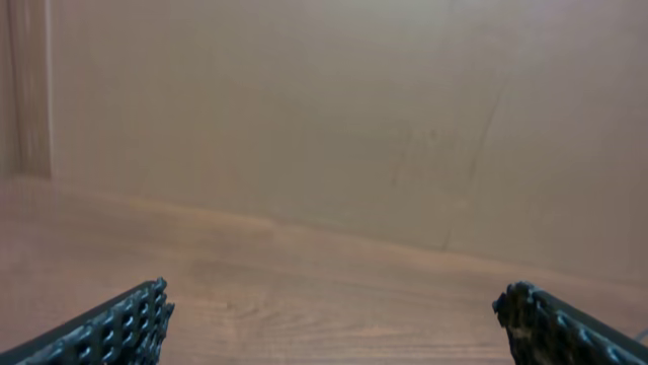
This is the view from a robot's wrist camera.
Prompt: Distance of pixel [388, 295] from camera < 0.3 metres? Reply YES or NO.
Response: NO

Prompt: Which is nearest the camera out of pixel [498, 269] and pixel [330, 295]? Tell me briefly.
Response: The nearer one is pixel [330, 295].

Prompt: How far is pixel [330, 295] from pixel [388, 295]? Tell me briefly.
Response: ~0.097 metres

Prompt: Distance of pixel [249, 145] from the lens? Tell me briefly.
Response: 0.633 metres, roughly.

